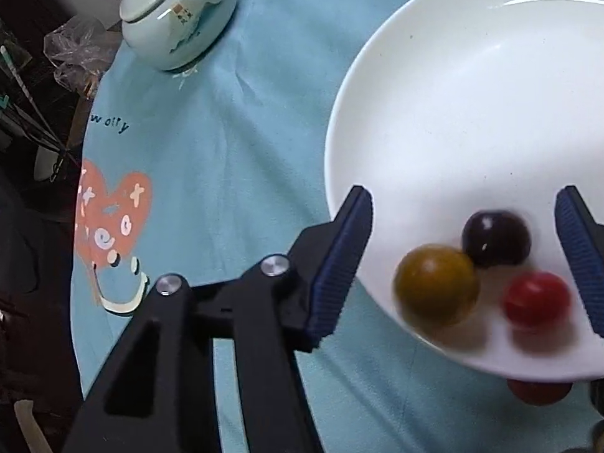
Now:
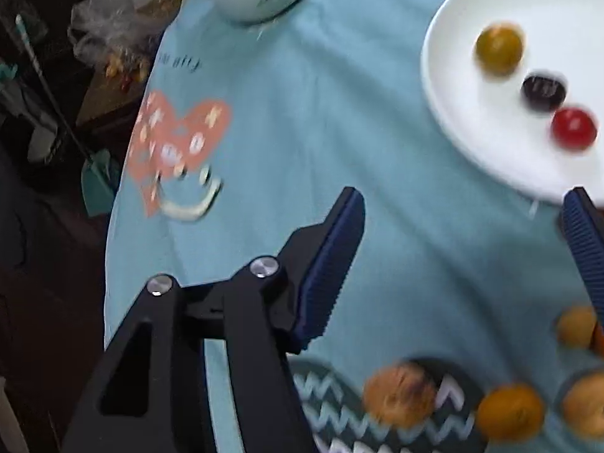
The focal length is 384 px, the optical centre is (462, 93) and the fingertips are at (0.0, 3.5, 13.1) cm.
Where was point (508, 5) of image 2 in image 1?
[455, 40]
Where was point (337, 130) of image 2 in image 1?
[246, 224]
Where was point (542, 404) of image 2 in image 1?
out of view
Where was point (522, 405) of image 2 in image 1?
out of view
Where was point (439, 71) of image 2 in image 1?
[350, 152]
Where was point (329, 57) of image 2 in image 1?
[239, 123]
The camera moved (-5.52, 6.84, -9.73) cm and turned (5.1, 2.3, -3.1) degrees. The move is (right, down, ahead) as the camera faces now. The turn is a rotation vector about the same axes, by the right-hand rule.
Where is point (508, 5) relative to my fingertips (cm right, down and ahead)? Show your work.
Same point in image 1: (455, 40)
Lens distortion: small
Without the rotation = (455, 40) rotated by (-5.1, -2.3, 3.1) degrees = (442, 74)
Disparity in y = 74 − 5 = 69 px
Pixels from centre = 74 − 93 = -19 px
Depth = (focal length × move down − pixels from centre × move ahead) ÷ disparity = (384 × 6.84 − (-19) × (-9.73)) ÷ 69 = (2626.56 − 184.87) ÷ 69 = 2441.69 ÷ 69 = 35.4 cm
Right of the camera ≈ 4.4 cm
Down from the camera ≈ -8.3 cm
Offset = (right, down, depth) − fingertips = (4.4, -8.3, 35.4) − (0.0, 3.5, 13.1) = (4.4, -11.8, 22.3) cm
If I closed now, would that point be between the fingertips? no
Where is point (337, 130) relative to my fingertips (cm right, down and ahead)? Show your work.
Same point in image 1: (246, 224)
Lens distortion: too large to triangulate
Depth by eye ≈ 29.6 cm
Right of the camera ≈ -10.0 cm
Down from the camera ≈ 2.9 cm
Offset = (right, down, depth) − fingertips = (-10.0, 2.9, 29.6) − (0.0, 3.5, 13.1) = (-10.0, -0.6, 16.5) cm
If I closed now, would that point be between the fingertips? no
